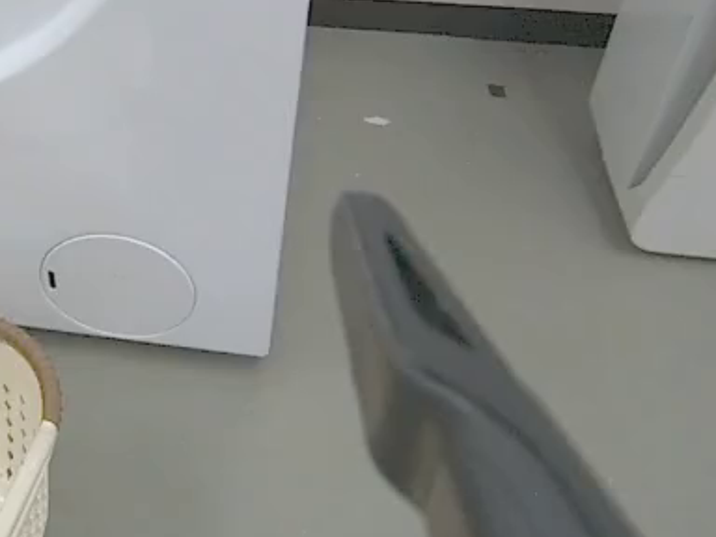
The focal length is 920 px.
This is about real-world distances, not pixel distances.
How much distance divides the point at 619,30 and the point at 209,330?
1.598ft

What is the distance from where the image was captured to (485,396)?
0.090 meters

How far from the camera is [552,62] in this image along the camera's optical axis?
3.506 feet

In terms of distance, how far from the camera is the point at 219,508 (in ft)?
2.109

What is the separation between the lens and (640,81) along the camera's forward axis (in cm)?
83.8

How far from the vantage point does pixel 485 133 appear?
96.9 centimetres

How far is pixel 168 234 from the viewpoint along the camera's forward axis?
0.598 meters

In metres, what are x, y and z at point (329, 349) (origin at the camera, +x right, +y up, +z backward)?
(-0.025, -0.063, -0.748)

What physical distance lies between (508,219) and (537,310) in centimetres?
10.8

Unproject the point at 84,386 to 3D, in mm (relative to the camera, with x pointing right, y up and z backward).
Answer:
(-206, -92, -684)

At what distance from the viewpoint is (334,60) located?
3.358ft

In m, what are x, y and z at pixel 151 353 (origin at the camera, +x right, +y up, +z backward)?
(-0.161, -0.067, -0.717)

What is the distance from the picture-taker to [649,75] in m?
0.822

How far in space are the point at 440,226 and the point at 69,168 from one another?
15.63 inches

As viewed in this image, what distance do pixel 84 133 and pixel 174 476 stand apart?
0.258 m

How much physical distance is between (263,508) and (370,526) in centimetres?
7.1

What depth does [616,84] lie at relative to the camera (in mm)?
903

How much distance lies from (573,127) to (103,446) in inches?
22.92
